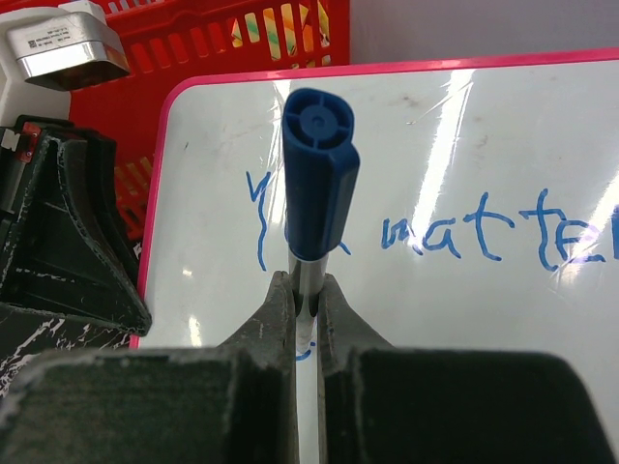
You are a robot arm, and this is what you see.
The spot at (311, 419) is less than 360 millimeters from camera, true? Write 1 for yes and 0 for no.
1
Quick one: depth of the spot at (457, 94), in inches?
7.8 inches.
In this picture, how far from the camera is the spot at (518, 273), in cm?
18.0 centimeters.
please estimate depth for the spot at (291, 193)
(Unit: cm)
7.3 centimeters.
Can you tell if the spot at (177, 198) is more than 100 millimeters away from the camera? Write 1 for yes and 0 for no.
1
